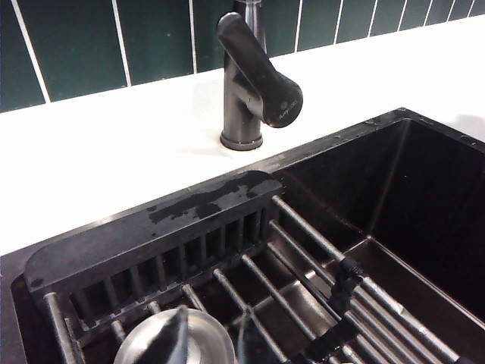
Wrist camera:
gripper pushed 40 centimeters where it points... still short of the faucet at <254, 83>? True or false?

false

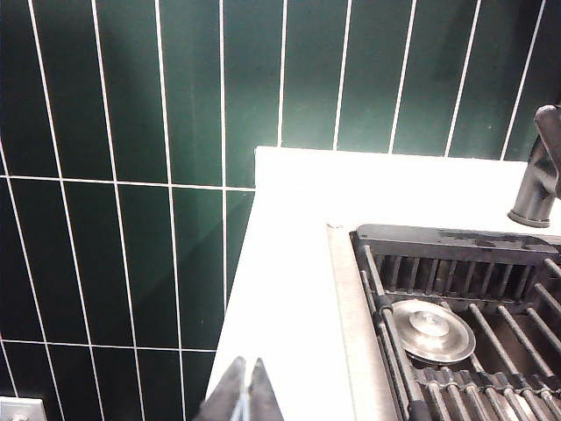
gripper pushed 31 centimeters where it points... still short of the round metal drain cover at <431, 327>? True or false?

false

